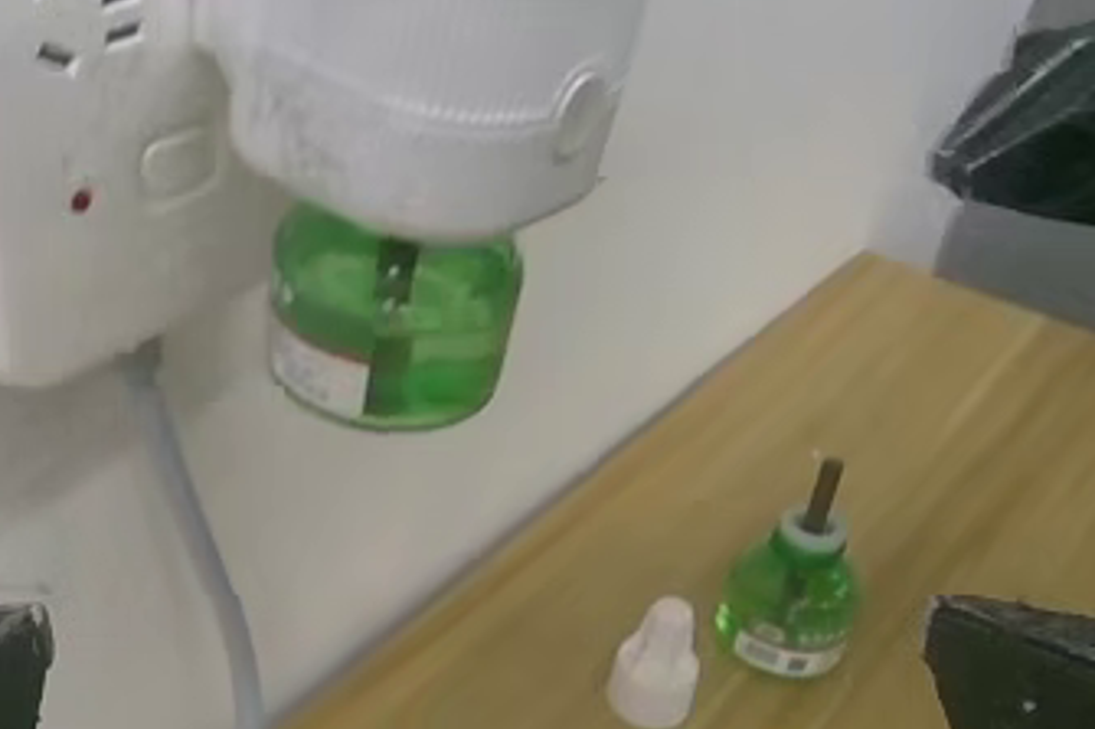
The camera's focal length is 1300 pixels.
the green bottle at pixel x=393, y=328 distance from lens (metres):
0.19
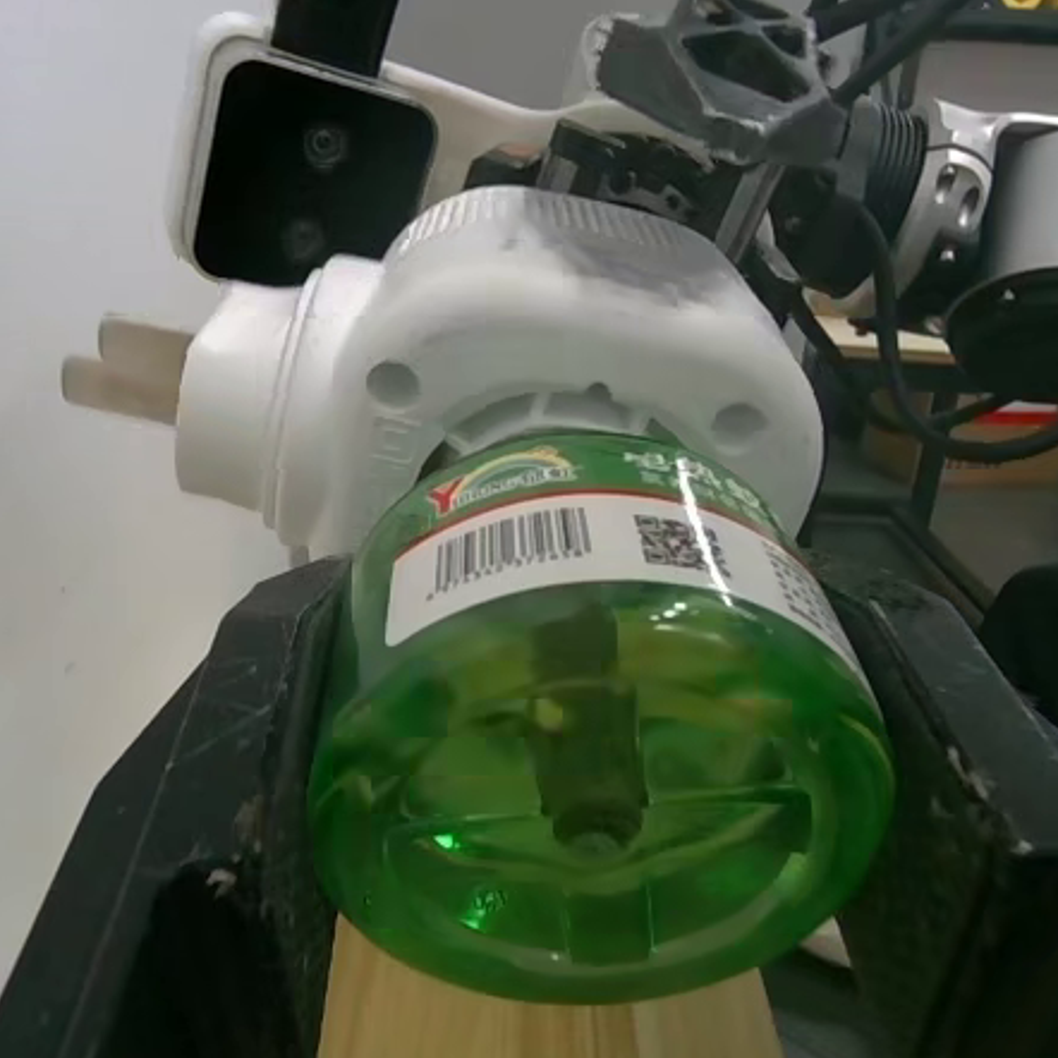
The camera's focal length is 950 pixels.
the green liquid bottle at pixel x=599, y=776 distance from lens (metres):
0.07
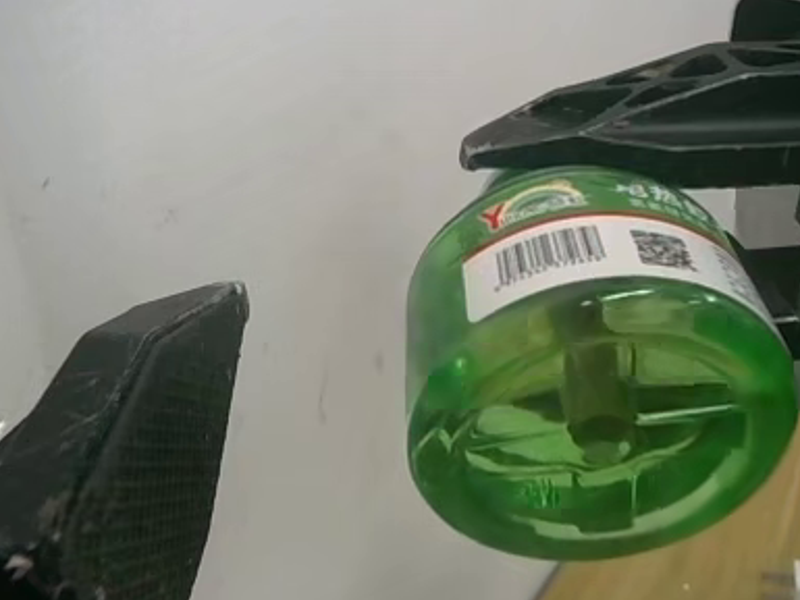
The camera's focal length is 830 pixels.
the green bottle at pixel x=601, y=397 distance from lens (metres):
0.10
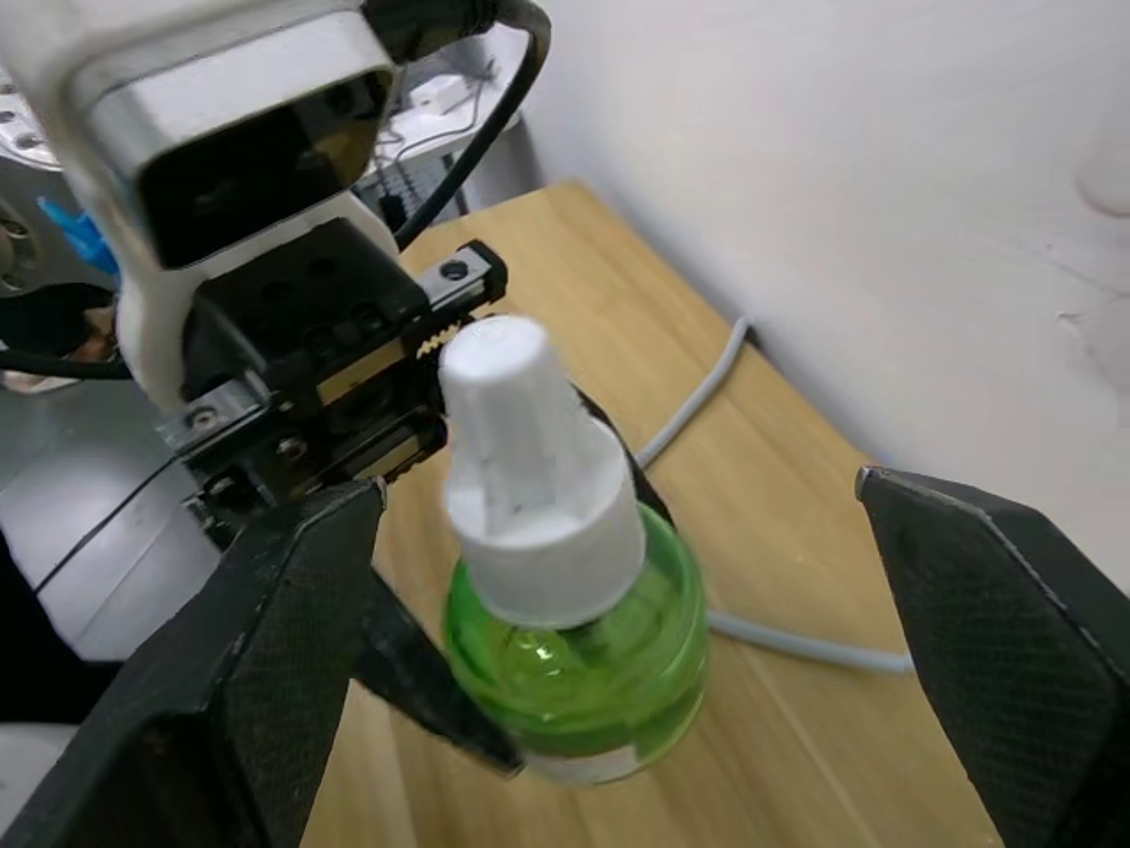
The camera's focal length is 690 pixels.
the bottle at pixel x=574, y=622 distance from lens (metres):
0.11
